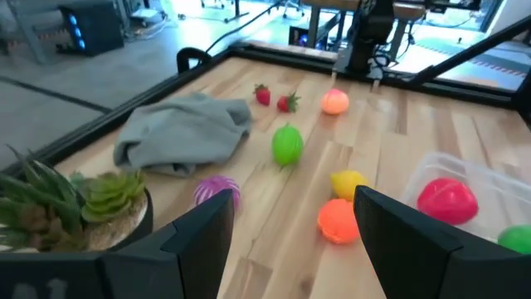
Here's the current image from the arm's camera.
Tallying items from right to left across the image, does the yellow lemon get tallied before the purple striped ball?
Yes
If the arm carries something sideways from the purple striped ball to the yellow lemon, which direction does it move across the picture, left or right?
Right
